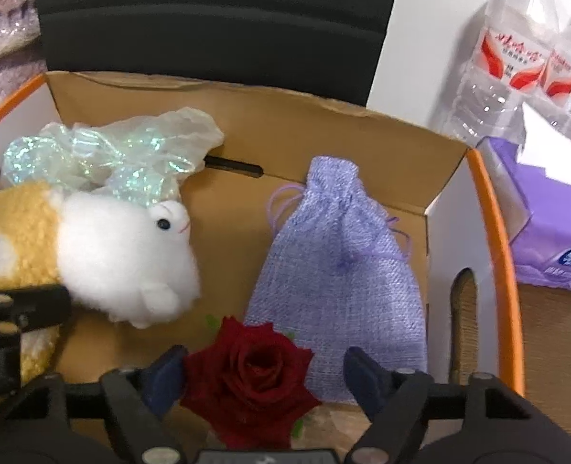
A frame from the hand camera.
* **the surface at (232, 387) depth:** 0.113 meters
* **the surface at (151, 194) depth estimate:** 0.179 meters
* **the surface at (109, 32) observed depth:** 0.199 meters
